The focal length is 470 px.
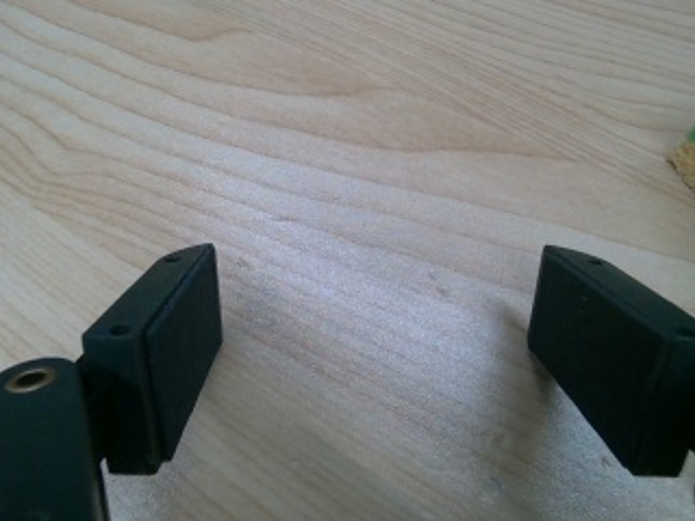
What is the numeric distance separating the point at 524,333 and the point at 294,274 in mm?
55

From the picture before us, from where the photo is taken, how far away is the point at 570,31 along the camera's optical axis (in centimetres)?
15.9

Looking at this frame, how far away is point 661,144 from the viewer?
13.6 centimetres

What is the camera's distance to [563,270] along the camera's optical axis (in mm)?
83

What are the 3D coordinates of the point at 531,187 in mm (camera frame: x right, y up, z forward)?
(49, 19, 127)

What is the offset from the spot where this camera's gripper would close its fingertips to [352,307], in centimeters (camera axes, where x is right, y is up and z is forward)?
(-0.5, -0.2, -0.4)

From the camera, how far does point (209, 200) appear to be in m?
0.12

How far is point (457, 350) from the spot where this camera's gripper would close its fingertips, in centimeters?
2.2

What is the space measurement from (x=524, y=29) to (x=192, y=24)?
4.36 inches

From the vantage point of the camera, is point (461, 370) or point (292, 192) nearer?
point (461, 370)

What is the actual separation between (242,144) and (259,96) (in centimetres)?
1.9

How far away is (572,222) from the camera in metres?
0.12

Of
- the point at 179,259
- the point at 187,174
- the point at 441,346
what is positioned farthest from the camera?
the point at 187,174

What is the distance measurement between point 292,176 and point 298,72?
40 millimetres

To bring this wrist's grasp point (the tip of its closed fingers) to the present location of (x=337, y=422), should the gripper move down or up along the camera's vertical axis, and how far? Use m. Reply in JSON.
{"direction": "down", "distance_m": 0.025}

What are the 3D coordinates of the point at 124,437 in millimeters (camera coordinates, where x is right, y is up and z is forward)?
(-31, -25, 65)

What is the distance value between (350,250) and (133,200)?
0.191ft

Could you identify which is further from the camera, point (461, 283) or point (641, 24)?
point (641, 24)

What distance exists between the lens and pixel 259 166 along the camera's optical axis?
127mm

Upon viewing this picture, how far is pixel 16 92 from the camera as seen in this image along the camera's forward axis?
13.9 centimetres

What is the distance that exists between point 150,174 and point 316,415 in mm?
77

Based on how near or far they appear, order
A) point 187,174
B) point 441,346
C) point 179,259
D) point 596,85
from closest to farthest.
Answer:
point 179,259, point 441,346, point 187,174, point 596,85

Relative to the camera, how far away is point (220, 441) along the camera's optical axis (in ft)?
0.31

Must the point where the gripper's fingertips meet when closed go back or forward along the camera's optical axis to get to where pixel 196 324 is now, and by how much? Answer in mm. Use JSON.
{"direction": "back", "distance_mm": 33}

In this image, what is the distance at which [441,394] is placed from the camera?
100 mm

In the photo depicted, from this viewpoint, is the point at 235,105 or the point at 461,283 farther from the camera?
the point at 235,105

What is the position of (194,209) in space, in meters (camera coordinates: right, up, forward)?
(-0.039, 0.013, 0.120)
